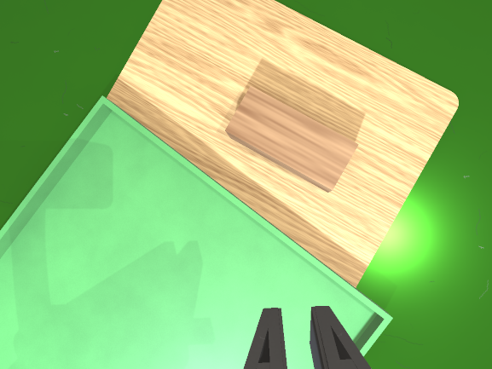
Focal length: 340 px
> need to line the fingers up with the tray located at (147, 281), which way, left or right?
left
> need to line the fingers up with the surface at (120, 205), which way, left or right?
left
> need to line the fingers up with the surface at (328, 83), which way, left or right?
right
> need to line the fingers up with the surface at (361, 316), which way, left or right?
right
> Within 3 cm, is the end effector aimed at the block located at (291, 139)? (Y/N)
Y
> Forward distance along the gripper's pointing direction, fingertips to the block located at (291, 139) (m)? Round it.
0.17 m
